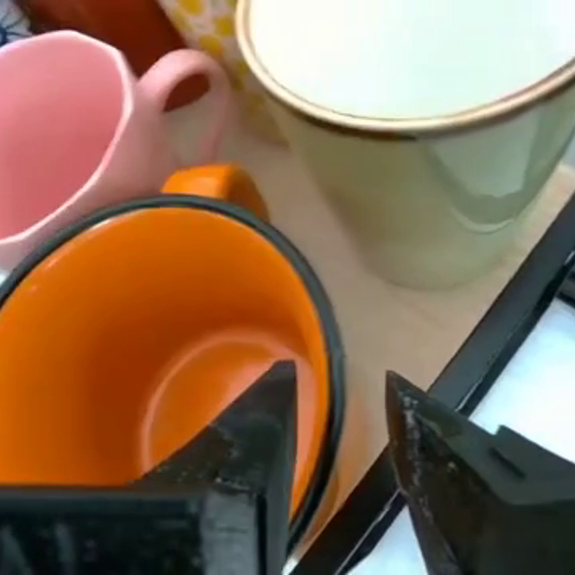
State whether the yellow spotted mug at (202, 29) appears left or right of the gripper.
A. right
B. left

B

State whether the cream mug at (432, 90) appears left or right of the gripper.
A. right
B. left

A

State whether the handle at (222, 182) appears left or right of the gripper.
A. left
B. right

A

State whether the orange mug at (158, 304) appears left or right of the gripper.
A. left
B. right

A

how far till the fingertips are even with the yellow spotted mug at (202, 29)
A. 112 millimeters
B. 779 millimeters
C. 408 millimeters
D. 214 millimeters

A

